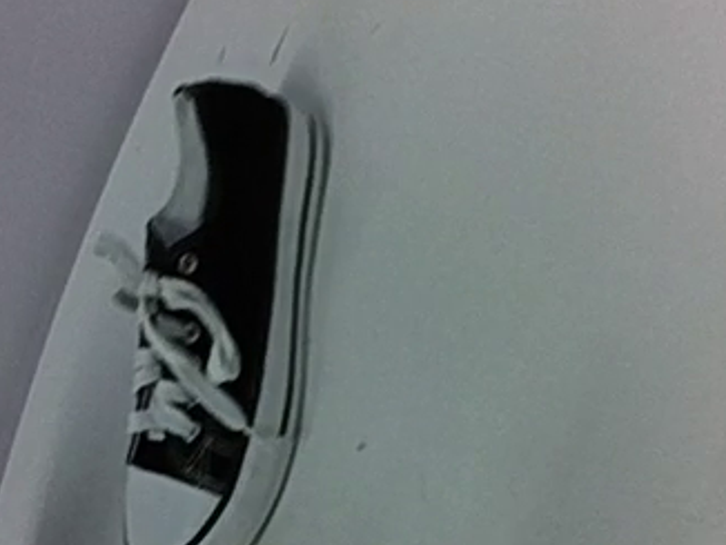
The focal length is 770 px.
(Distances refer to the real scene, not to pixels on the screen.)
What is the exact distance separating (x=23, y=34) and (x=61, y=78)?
0.046 metres

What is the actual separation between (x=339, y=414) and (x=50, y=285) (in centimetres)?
34.0

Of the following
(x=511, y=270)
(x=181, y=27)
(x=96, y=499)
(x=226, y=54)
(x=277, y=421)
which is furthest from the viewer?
(x=181, y=27)

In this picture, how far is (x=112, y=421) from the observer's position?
0.464 meters

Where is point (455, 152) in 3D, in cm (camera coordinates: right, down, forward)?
(4.1, -5.4, 34.0)

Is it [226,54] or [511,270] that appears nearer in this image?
[511,270]

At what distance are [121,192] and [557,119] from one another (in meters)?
0.353

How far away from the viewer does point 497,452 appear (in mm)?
278

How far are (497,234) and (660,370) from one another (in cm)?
9.2

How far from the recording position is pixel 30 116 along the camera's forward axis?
536mm

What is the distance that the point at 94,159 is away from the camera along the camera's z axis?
22.70 inches

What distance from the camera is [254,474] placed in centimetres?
33.3

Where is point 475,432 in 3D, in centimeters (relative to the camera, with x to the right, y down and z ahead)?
(4.3, 6.1, 28.7)

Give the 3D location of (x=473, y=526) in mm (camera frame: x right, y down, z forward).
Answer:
(41, 95, 275)

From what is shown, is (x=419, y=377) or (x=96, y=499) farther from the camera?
(x=96, y=499)

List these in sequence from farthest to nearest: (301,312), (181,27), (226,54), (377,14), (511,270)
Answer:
(181,27) → (226,54) → (377,14) → (301,312) → (511,270)

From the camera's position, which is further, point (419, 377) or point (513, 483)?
point (419, 377)

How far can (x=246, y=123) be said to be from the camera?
0.380 meters

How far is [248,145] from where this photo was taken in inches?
14.89

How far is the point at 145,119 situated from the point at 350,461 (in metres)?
0.345

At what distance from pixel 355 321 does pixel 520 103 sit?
0.122 m

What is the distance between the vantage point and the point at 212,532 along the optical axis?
326mm

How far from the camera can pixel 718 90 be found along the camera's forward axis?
26.2 cm
